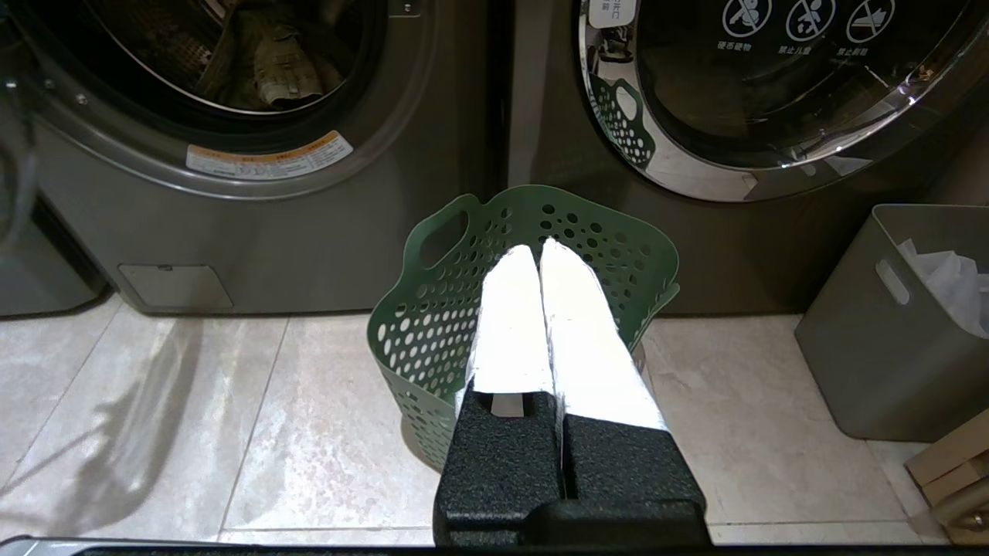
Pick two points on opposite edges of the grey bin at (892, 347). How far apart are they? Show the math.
Actual size ≈ 37.6 cm
Opposite edges: (892, 205), (892, 439)
Size in pixels = 439 - 205 = 234 px
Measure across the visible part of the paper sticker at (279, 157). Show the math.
Actual size ≈ 24.2 cm
Opposite edges: (188, 166), (352, 150)
Size in pixels = sqrt((352 - 188)^2 + (166 - 150)^2) = 165 px
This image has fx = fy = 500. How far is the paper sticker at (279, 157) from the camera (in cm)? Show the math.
Distance = focal length * actual size / size in pixels = 500 * 24.2 / 165 = 73.3 cm
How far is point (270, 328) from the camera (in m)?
0.931
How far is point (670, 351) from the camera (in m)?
0.923
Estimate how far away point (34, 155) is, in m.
0.681
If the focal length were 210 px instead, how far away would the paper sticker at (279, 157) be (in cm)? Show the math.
Distance = focal length * actual size / size in pixels = 210 * 24.2 / 165 = 30.8 cm
